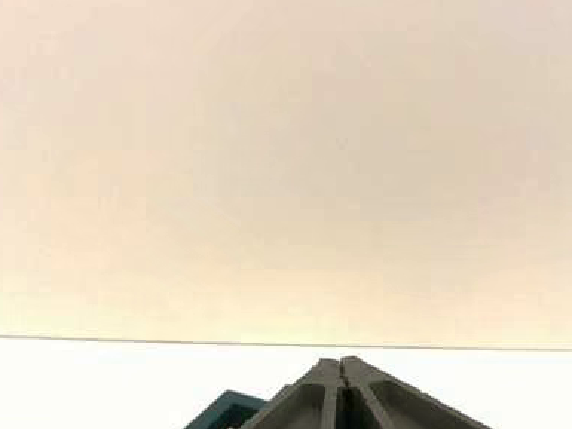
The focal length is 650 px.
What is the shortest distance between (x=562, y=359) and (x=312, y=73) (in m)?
0.502

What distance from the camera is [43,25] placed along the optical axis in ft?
1.946

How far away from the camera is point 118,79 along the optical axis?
2.036ft

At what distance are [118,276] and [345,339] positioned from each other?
0.282 metres

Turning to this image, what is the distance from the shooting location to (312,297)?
2.469 feet

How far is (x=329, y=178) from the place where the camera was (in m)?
0.694

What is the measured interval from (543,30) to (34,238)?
22.06 inches

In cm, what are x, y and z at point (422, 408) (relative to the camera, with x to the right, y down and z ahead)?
(2.2, 3.2, 10.1)

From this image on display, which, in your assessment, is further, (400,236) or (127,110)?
(400,236)

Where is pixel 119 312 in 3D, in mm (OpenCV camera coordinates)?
(-187, 112, 723)

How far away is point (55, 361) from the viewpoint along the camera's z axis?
2.236 ft

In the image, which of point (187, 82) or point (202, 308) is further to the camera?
point (202, 308)

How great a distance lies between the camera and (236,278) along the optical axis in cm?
72.6

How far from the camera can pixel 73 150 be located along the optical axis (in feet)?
2.107

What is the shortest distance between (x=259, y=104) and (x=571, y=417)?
0.499m

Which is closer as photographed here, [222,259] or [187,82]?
[187,82]

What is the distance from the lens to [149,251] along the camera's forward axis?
69.9 cm

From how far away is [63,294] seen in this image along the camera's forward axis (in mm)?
705

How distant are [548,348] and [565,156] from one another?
0.272 metres

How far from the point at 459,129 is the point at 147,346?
420 millimetres

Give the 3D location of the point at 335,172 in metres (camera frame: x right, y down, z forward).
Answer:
(0.052, -0.043, 0.691)
